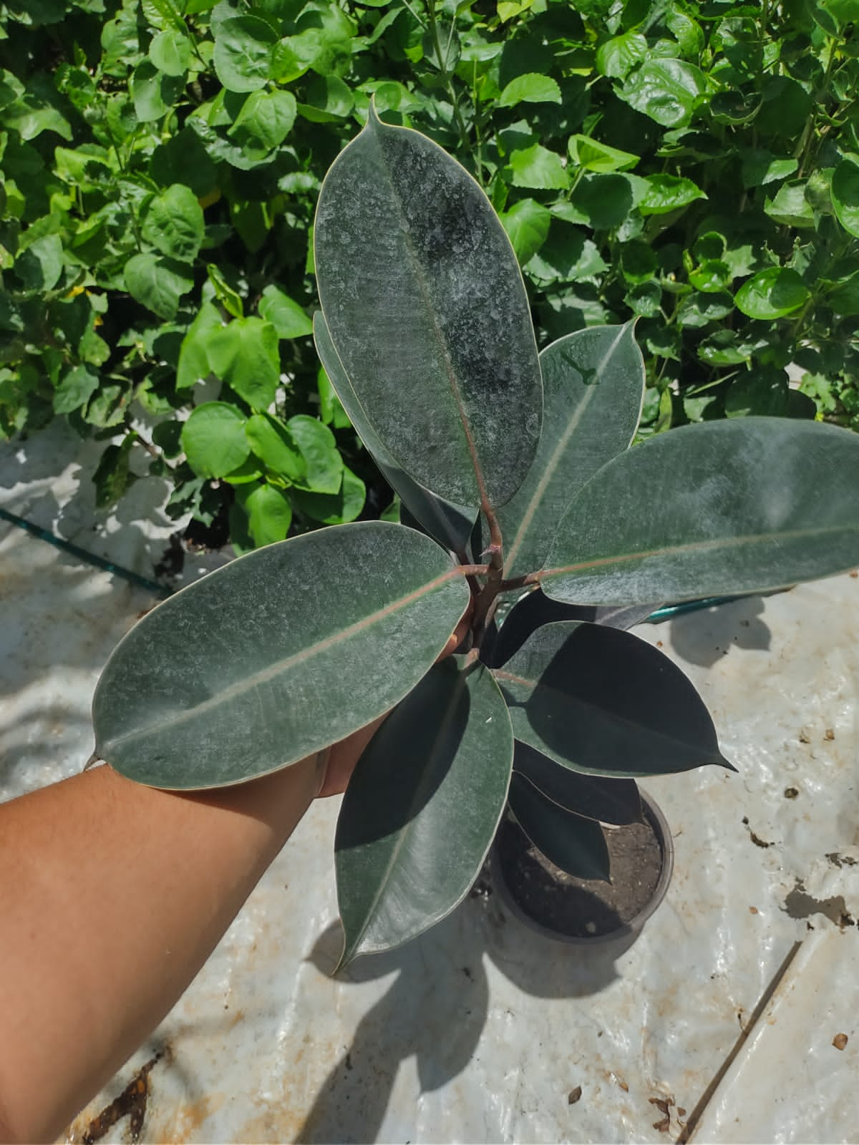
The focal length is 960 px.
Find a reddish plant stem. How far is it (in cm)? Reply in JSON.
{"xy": [492, 577], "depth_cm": 51.0}
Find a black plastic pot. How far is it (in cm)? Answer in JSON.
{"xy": [581, 885], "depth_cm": 84.3}
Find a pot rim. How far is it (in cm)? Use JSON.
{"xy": [627, 927], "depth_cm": 80.5}
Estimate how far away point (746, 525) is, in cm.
42.7
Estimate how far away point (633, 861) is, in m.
0.839
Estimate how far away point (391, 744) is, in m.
0.506
